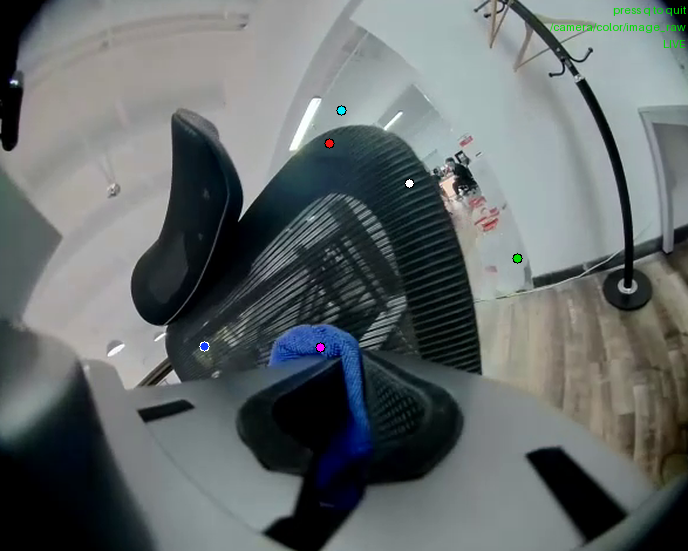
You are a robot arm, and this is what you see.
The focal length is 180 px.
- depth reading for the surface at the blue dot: 21.8 cm
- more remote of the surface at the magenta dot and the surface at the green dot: The surface at the green dot
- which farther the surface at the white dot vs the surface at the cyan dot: The surface at the cyan dot
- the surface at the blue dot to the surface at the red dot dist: 29.9 cm
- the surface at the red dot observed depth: 10.2 cm
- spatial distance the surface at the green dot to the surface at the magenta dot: 138.6 cm
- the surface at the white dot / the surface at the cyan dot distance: 357.9 cm
